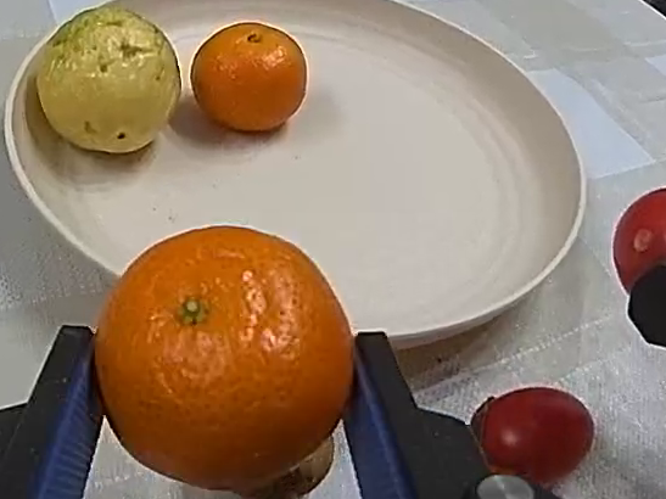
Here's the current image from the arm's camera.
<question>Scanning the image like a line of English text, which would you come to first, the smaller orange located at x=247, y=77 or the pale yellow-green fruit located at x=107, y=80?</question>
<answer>The pale yellow-green fruit.</answer>
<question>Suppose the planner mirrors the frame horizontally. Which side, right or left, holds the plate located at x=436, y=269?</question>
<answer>Left.</answer>
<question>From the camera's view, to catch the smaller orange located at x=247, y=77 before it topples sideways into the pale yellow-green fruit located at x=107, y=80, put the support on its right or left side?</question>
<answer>Left.</answer>
